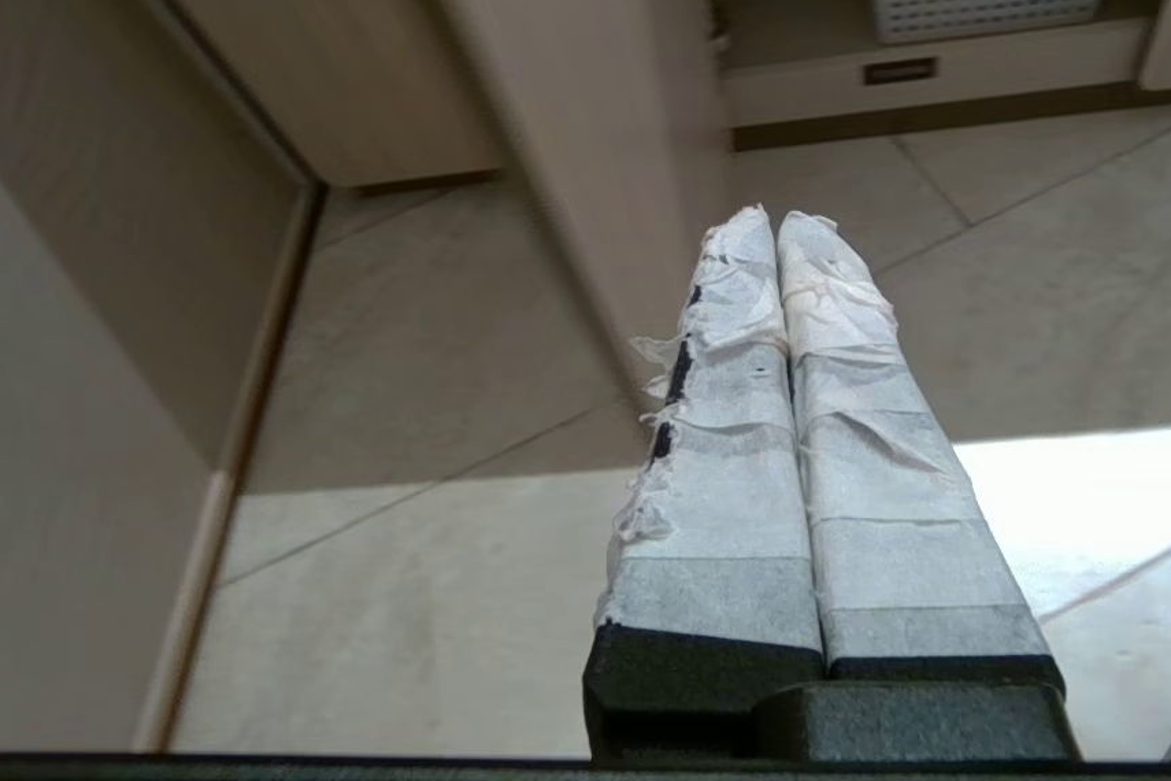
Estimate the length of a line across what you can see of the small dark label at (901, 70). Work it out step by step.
Physical size ~ 7.0 cm
Edge pixels: (864, 75), (936, 67)
Apparent size = sqrt((936 - 864)**2 + (75 - 67)**2) = 72 px
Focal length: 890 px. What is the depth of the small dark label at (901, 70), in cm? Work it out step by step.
Distance from the camera = focal length * physical size / apparent size = 890 * 7.0 / 72 = 86.5 cm
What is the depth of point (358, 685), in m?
0.723
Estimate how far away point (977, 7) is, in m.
0.879
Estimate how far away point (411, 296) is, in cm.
93.7
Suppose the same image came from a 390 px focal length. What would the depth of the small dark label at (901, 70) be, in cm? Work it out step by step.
Distance from the camera = focal length * physical size / apparent size = 390 * 7.0 / 72 = 37.9 cm
